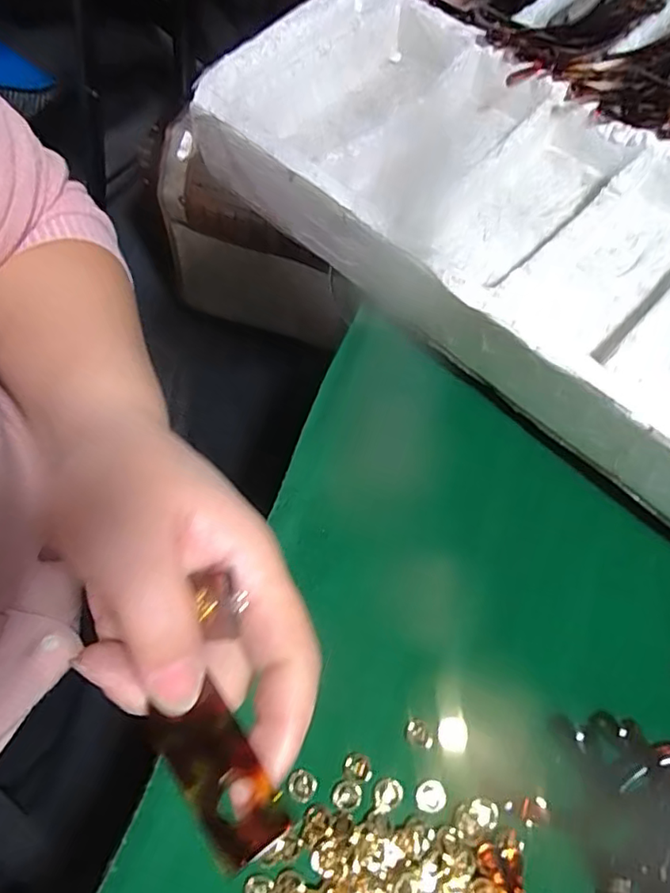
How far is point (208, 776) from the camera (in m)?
0.146
